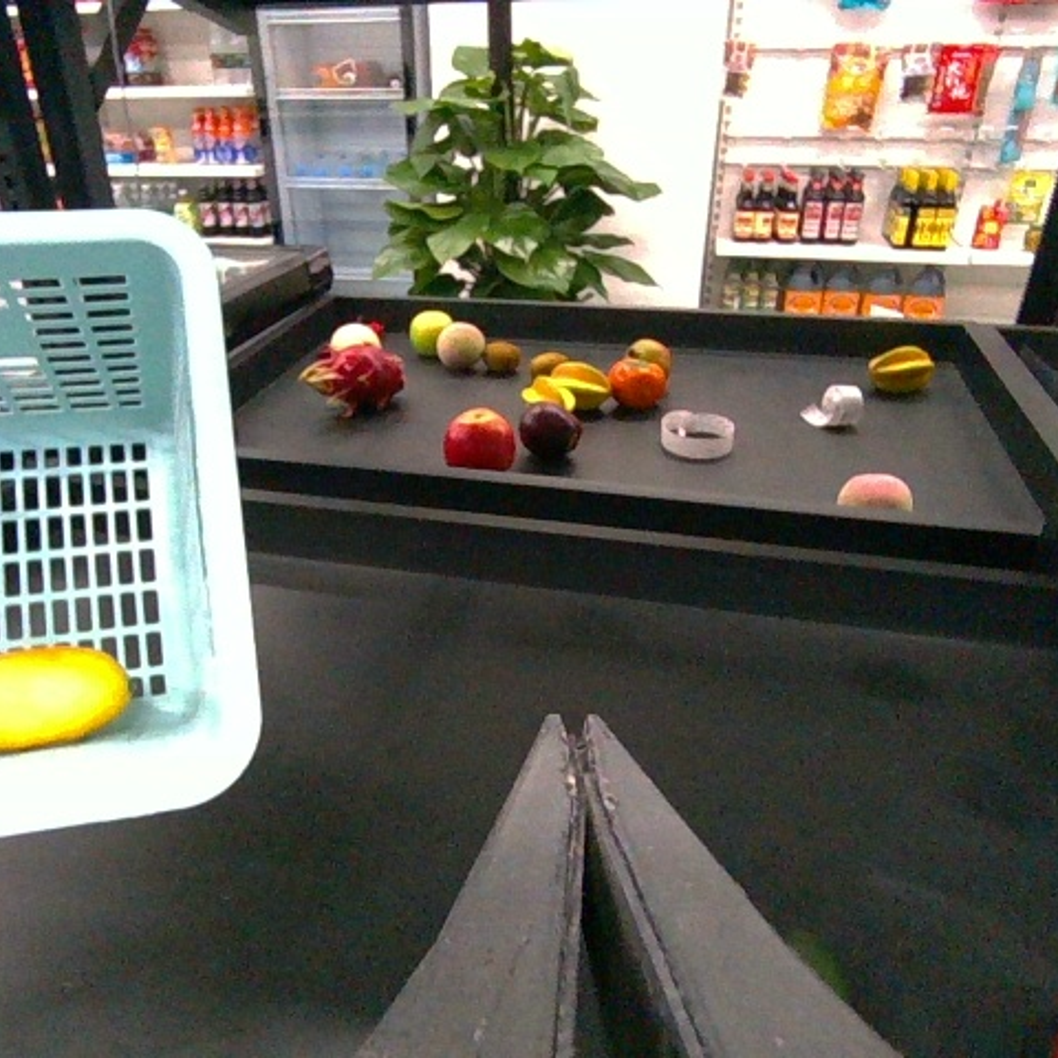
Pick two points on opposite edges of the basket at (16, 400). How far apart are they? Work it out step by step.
True size ≈ 28.2 cm
Edges: (17, 214), (17, 834)
Size in the image = 834 - 214 = 620 px
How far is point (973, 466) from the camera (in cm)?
114.9
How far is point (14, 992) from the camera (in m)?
0.544
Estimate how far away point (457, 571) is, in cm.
93.9
